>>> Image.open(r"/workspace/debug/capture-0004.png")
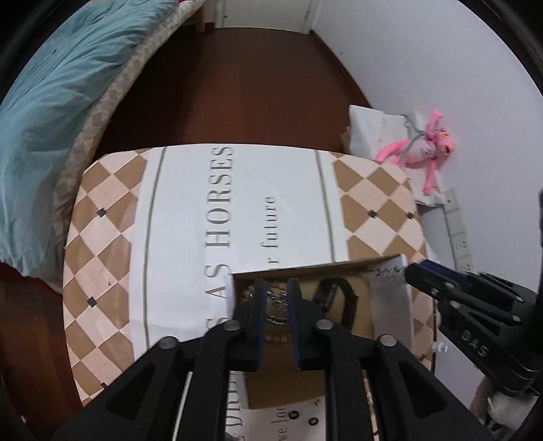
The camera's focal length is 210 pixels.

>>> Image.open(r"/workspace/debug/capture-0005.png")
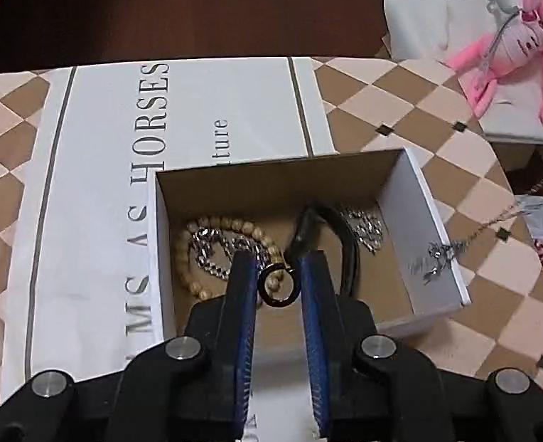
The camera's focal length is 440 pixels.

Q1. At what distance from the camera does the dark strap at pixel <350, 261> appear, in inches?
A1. 12.5

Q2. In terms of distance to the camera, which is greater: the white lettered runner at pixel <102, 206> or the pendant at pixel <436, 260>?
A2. white lettered runner

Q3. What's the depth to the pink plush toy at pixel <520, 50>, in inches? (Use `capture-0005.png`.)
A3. 28.8

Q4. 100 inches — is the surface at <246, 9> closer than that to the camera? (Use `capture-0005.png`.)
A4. yes

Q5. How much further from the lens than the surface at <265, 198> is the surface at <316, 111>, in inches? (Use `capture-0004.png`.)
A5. 27.8

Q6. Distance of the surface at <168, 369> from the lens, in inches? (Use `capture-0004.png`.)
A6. 2.0

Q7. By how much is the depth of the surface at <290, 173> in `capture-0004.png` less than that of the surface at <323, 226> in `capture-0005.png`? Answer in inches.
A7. 2.4

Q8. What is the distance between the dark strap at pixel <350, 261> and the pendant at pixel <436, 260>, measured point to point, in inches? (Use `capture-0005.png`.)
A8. 2.7

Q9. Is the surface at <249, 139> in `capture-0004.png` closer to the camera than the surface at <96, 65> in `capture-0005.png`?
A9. no

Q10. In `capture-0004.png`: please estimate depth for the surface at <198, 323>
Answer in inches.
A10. 8.0

